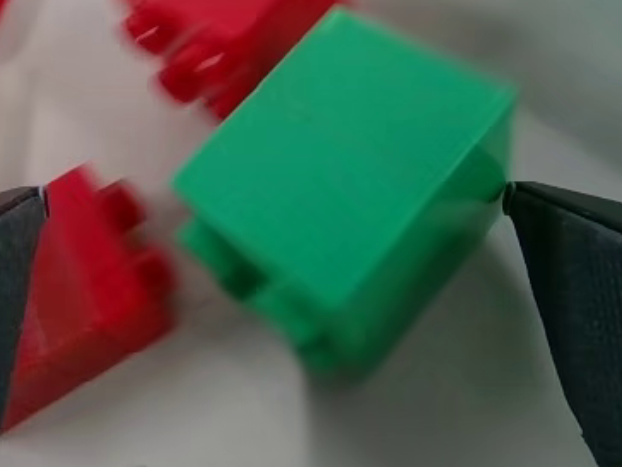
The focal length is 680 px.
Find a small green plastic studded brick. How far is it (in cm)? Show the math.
Location: (346, 189)
Edge pixels: (246, 305), (457, 65)
Apparent span = sqrt((457 - 246)^2 + (305 - 65)^2) = 320 px
Actual span: about 4.5 cm
Depth = focal length * actual span / apparent span = 680 * 4.5 / 320 = 9.6 cm
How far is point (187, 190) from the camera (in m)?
0.093
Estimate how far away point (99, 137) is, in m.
0.136
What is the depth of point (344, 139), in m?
0.091
